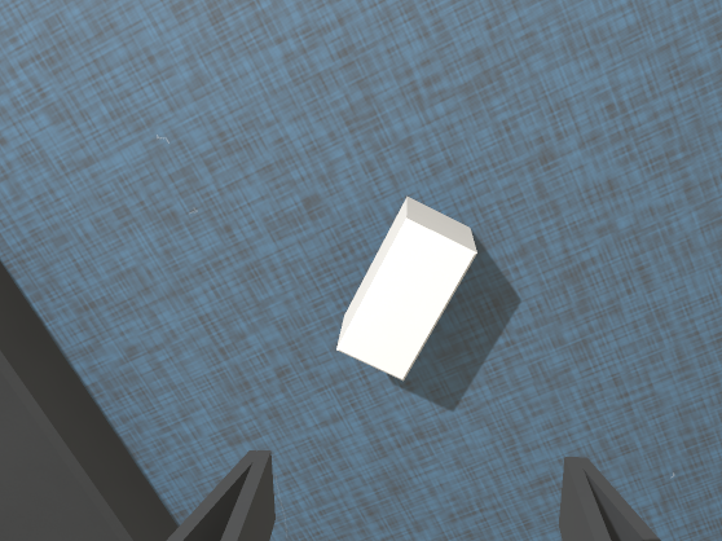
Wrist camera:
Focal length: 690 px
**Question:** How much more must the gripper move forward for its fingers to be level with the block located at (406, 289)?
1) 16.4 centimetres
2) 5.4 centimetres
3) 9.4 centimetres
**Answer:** 3

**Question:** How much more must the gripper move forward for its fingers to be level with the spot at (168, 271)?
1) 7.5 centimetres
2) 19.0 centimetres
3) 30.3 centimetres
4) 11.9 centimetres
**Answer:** 4

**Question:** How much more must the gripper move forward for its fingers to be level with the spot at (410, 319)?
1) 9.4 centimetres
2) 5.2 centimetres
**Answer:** 1

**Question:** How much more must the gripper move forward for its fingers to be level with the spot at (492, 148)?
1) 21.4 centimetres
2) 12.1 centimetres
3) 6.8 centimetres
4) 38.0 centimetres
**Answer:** 2

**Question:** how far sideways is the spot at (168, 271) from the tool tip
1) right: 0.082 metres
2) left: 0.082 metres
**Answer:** 2

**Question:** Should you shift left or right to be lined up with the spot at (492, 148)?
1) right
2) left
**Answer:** 1

